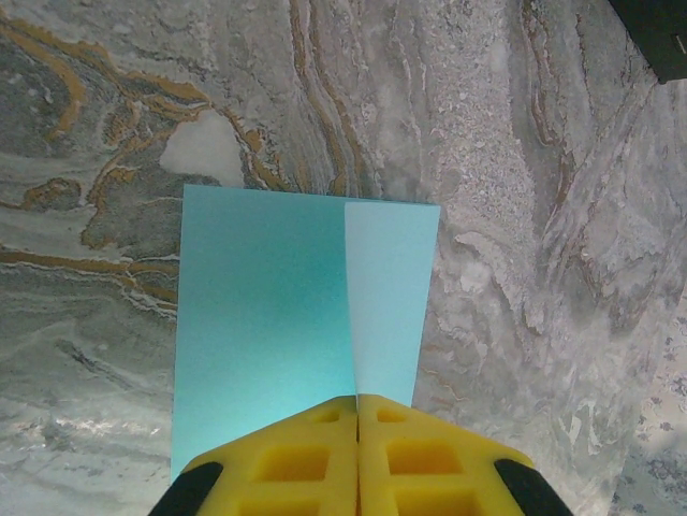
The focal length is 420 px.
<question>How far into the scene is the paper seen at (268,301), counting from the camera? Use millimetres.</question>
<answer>approx. 119 millimetres</answer>
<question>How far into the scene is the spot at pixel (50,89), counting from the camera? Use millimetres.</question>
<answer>approx. 80 millimetres</answer>
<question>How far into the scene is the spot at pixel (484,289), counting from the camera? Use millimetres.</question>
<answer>approx. 200 millimetres</answer>
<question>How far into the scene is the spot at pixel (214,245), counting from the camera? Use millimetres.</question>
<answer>approx. 106 millimetres</answer>
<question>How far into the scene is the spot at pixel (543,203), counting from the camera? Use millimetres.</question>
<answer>approx. 221 millimetres</answer>
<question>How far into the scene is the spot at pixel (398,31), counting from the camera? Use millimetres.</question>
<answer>approx. 132 millimetres</answer>
